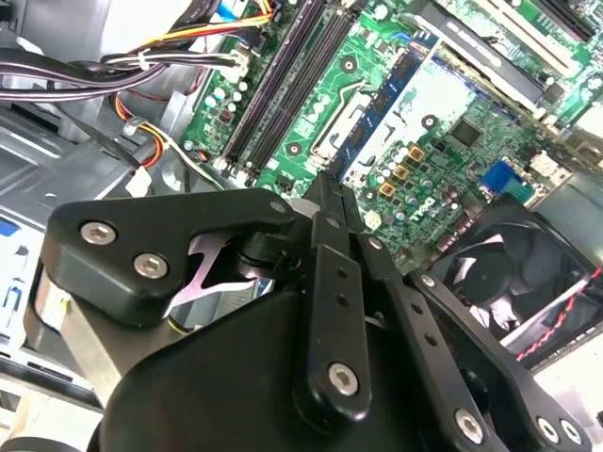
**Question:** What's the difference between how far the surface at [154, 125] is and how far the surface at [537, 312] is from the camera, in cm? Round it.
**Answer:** 12 centimetres.

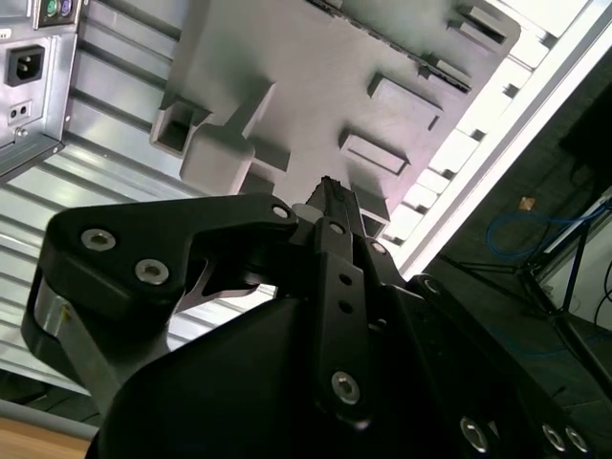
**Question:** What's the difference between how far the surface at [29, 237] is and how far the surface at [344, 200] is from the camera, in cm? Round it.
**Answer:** 23 centimetres.

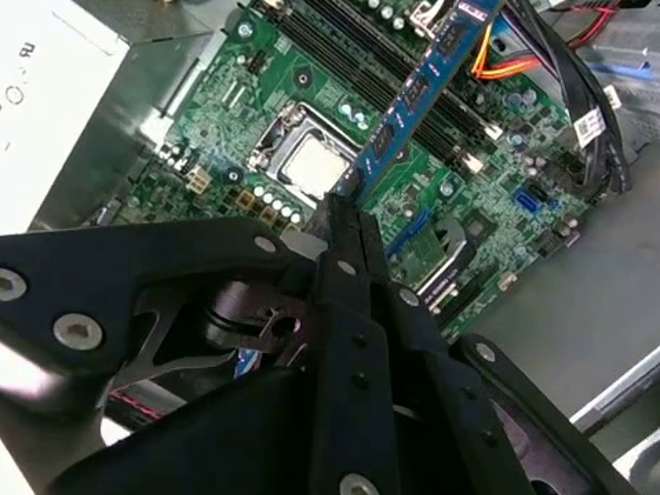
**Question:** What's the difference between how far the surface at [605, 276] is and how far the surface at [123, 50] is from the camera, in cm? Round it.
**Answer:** 12 centimetres.

